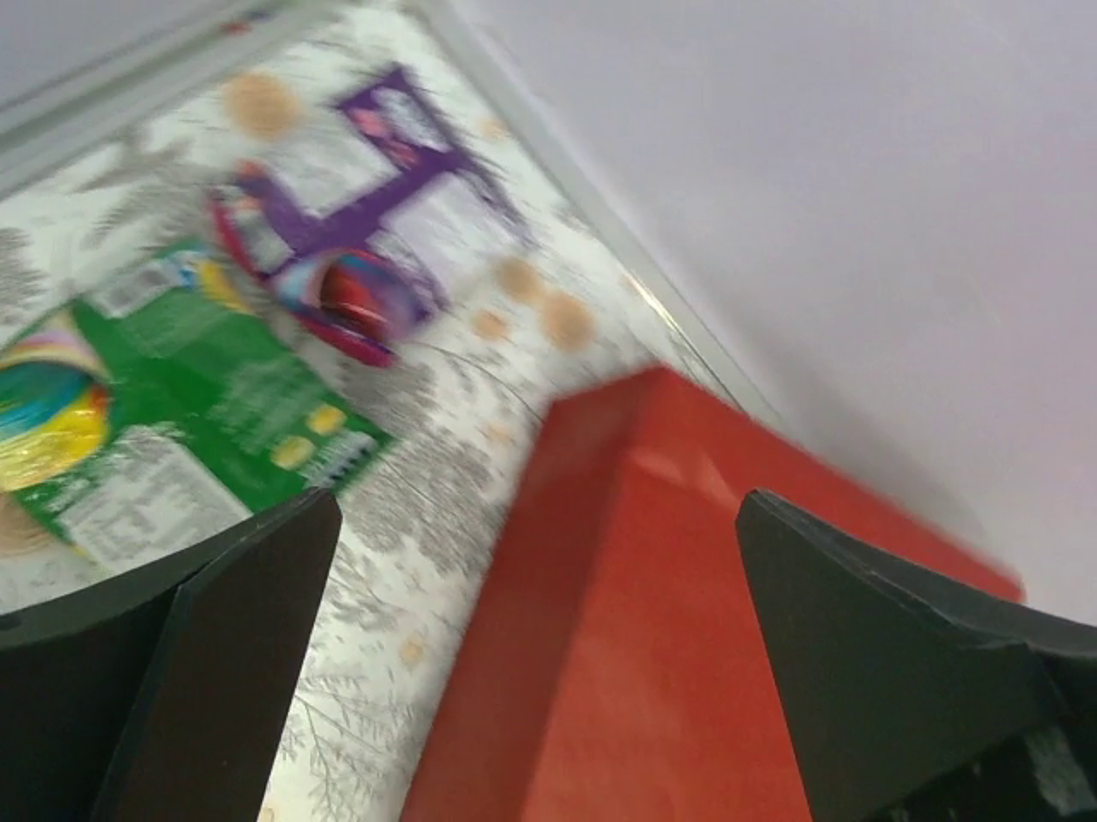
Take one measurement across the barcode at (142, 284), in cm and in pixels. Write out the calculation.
Physical size ≈ 3.6 cm
Edges: (100, 309), (172, 267)
Size in pixels = √((172 − 100)² + (309 − 267)²) = 83 px
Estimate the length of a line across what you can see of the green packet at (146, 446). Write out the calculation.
Physical size ≈ 12.5 cm
Edges: (58, 534), (267, 329)
Size in pixels = √((267 − 58)² + (534 − 329)²) = 293 px
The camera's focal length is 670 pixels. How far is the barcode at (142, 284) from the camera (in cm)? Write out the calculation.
Depth = focal length × physical size ÷ size in pixels = 670 × 3.6 ÷ 83 = 29.1 cm
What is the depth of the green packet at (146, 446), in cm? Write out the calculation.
Depth = focal length × physical size ÷ size in pixels = 670 × 12.5 ÷ 293 = 28.6 cm
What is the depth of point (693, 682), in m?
0.289
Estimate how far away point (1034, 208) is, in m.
0.307
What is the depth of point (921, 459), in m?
0.462
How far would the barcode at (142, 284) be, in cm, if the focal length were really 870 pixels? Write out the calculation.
Depth = focal length × physical size ÷ size in pixels = 870 × 3.6 ÷ 83 = 37.7 cm
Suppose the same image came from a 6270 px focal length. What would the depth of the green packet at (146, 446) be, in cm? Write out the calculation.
Depth = focal length × physical size ÷ size in pixels = 6270 × 12.5 ÷ 293 = 267.5 cm
